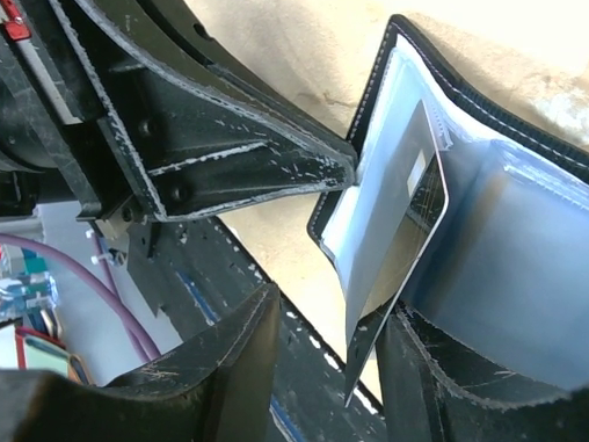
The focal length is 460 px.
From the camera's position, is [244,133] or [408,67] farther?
[244,133]

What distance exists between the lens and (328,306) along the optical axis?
217 millimetres

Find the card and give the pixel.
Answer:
[406,227]

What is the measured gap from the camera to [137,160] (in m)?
0.18

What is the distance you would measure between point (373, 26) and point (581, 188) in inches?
3.89

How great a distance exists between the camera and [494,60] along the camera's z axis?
0.14 m

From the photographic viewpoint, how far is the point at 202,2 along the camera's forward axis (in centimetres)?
27.1

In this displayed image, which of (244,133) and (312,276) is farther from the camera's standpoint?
(312,276)

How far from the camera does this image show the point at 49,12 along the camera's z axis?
0.489ft

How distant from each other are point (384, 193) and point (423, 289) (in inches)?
1.53

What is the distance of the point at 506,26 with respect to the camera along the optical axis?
0.14m

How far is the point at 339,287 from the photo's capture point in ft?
0.68

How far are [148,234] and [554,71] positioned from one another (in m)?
0.30

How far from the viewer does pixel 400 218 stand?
0.15 metres

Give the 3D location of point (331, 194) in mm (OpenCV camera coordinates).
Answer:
(16, -11, 198)

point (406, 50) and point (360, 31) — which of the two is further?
point (360, 31)

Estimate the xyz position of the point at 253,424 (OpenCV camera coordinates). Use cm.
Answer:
(-0.9, 4.5, 9.9)

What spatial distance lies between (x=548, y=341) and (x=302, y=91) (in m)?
0.14
